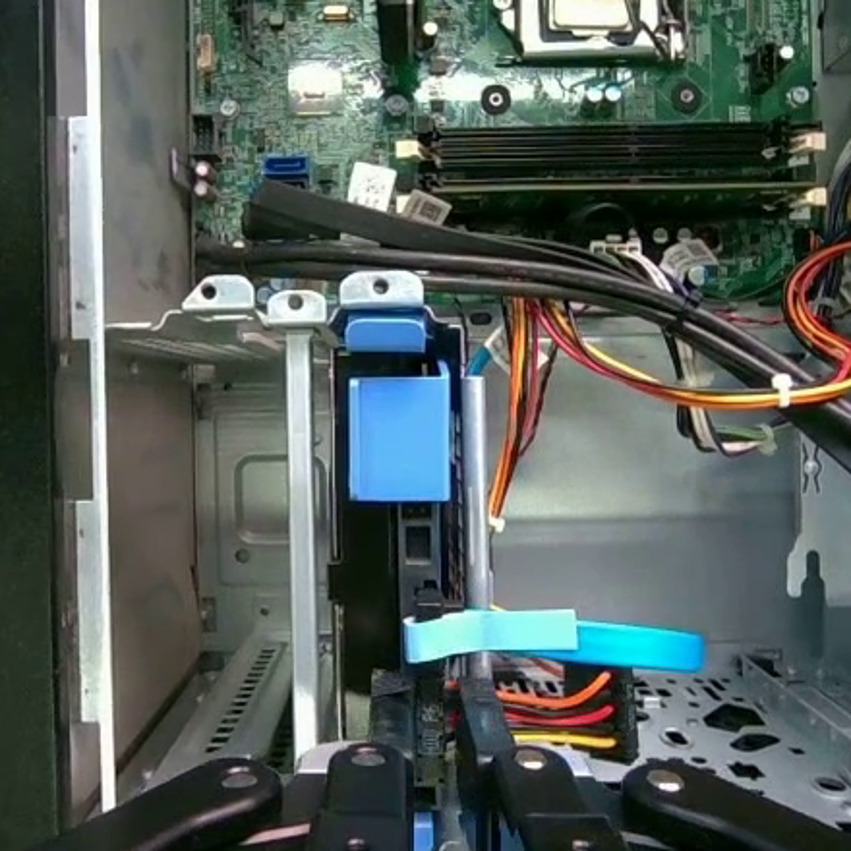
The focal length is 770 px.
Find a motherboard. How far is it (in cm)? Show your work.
Pixel: (556, 86)
Endpoints: (196, 115), (817, 115)
Size in the image = 817 - 196 = 621 px
Actual size ≈ 24.3 cm
Depth = focal length * actual size / size in the image = 770 * 24.3 / 621 = 30.1 cm
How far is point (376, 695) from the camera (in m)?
0.163
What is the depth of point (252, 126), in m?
0.300
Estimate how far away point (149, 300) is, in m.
0.251
